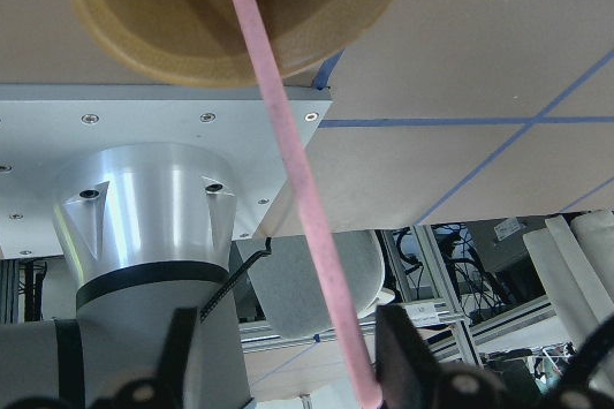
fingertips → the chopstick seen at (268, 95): 2.9 inches
